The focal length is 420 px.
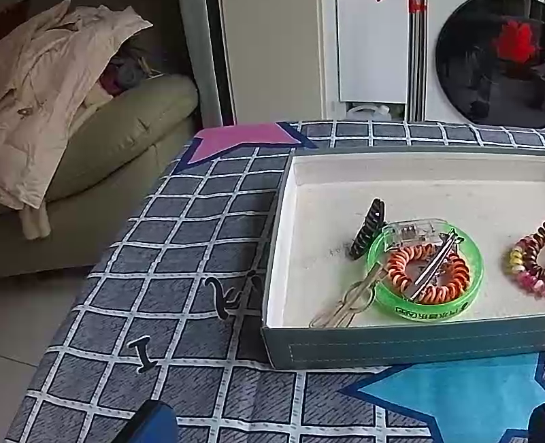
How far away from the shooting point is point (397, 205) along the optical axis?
0.341 m

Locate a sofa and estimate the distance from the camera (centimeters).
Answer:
[74,158], 92.3 centimeters

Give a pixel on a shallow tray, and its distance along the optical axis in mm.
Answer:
[482,341], 196 mm

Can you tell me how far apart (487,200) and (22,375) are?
3.882ft

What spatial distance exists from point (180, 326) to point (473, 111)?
1263 millimetres

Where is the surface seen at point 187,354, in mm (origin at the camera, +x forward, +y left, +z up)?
(247, 54, -80)

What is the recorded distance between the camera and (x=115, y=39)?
102.9 centimetres

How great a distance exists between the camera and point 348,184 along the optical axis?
0.382 m

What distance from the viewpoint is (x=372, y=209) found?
283mm

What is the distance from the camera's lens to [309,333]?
204 millimetres

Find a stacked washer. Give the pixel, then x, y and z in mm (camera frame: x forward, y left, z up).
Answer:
[513, 49], at (1070, -706, 566)

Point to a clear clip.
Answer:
(414, 229)

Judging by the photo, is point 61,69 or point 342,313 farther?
point 61,69

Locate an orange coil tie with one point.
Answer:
[428, 273]

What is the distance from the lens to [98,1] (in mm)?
1266

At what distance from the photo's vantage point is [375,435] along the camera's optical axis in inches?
7.11

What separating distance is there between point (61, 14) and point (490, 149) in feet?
4.154

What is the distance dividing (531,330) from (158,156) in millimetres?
935

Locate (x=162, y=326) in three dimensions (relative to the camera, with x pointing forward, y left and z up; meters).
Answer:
(0.272, 0.076, -0.069)

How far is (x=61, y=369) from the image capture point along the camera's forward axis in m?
0.250

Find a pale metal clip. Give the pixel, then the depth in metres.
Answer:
[343,309], 0.240 metres

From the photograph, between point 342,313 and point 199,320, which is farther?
point 199,320
